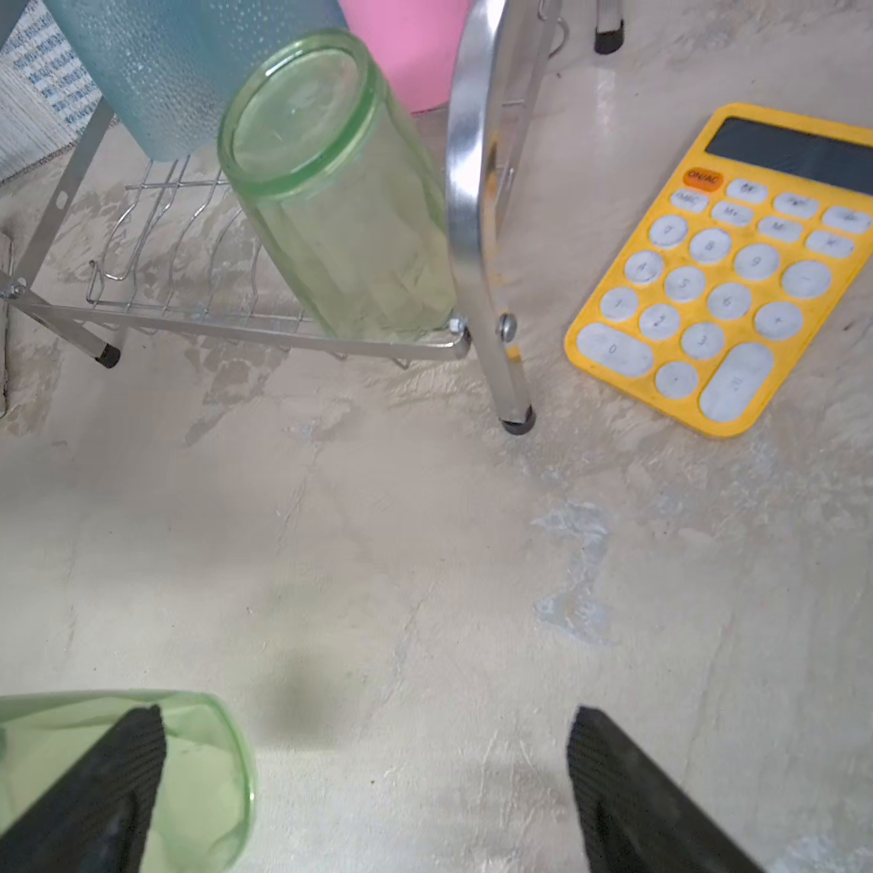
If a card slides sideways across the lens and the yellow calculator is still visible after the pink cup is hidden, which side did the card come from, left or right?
left
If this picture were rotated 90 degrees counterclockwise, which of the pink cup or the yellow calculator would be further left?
the pink cup
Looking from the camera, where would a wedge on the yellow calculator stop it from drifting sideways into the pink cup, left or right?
left
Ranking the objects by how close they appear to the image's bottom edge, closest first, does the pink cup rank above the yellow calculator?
no
